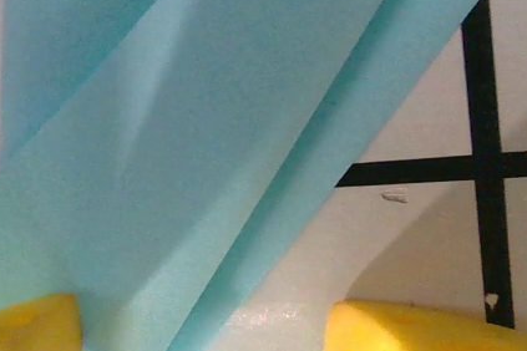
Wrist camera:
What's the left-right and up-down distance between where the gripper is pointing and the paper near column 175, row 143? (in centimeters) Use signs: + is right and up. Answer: -1, 3
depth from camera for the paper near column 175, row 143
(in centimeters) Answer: 9
